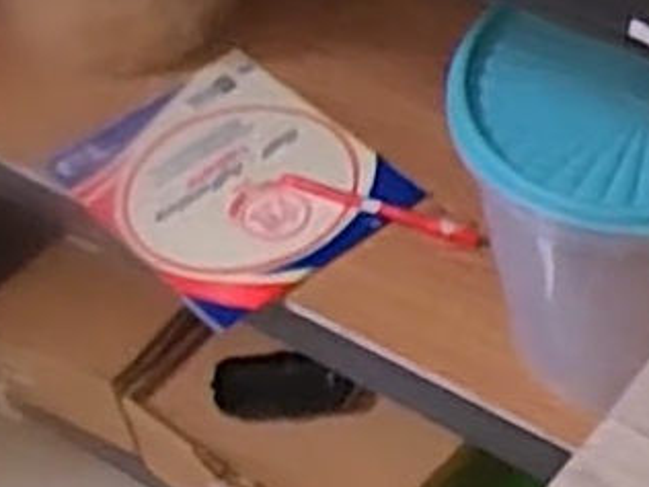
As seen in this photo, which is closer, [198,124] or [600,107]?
[600,107]

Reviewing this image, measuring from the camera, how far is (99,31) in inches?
39.43

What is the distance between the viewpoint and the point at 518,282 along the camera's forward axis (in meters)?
0.844

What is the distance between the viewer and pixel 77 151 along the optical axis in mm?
1043

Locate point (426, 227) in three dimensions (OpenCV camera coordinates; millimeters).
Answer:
(65, -11, 945)

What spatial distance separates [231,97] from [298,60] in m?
0.085

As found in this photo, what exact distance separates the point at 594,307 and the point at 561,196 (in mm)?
124

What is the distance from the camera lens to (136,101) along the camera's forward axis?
1.057 meters

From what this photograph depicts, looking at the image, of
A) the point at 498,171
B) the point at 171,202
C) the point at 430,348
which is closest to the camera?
the point at 498,171

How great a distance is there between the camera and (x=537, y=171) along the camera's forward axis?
0.736m

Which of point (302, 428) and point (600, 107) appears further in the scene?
point (302, 428)

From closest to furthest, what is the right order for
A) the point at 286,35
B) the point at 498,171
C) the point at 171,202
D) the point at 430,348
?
1. the point at 498,171
2. the point at 430,348
3. the point at 171,202
4. the point at 286,35

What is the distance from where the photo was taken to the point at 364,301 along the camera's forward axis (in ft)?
3.017

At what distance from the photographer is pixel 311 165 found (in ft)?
3.292

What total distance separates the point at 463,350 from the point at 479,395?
0.039 meters

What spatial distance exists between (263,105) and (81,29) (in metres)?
0.130

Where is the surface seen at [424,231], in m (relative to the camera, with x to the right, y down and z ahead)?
(0.063, -0.008, 0.944)

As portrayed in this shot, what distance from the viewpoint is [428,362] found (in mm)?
884

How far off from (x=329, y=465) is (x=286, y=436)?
4.2 cm

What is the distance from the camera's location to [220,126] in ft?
3.381

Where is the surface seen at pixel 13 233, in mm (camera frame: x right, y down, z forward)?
(-259, -8, 1290)

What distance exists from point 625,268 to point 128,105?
402 millimetres

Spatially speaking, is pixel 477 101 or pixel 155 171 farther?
pixel 155 171
